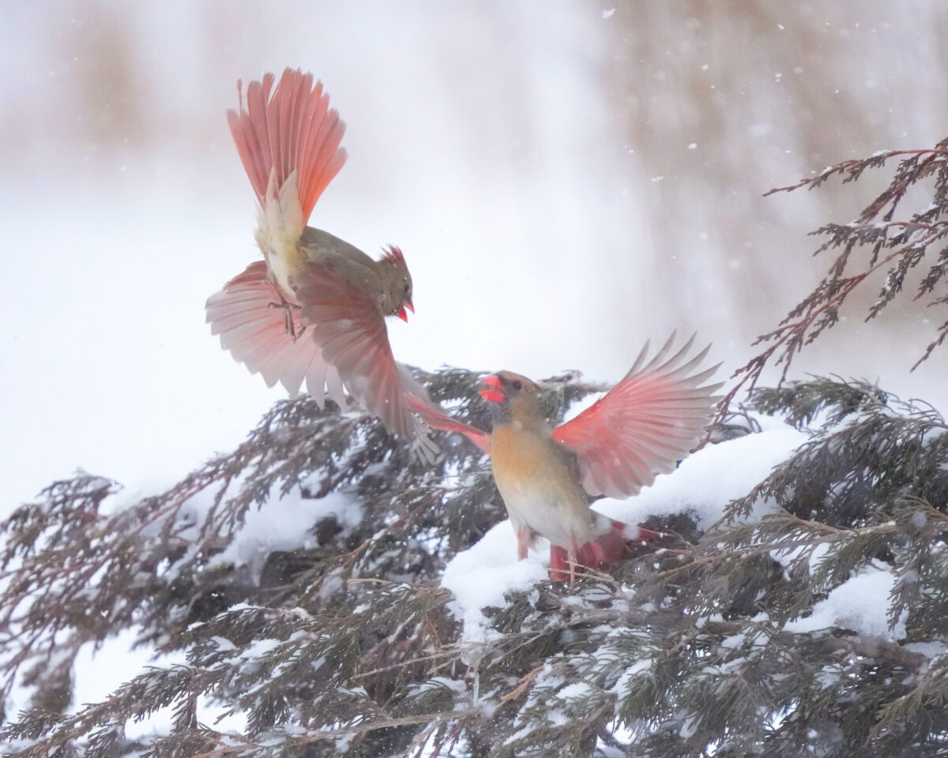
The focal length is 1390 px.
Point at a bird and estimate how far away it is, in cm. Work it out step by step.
Position in the image: (311, 264)
Endpoints: (262, 76), (390, 432)
Size in the image = sqrt((390 - 262)^2 + (432 - 76)^2) = 378 px
Physical size: about 23.5 cm
Distance from the camera = focal length * physical size / size in the image = 1390 * 23.5 / 378 = 86.4 cm
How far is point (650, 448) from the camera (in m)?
0.98
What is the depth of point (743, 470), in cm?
107.9
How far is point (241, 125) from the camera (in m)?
0.85
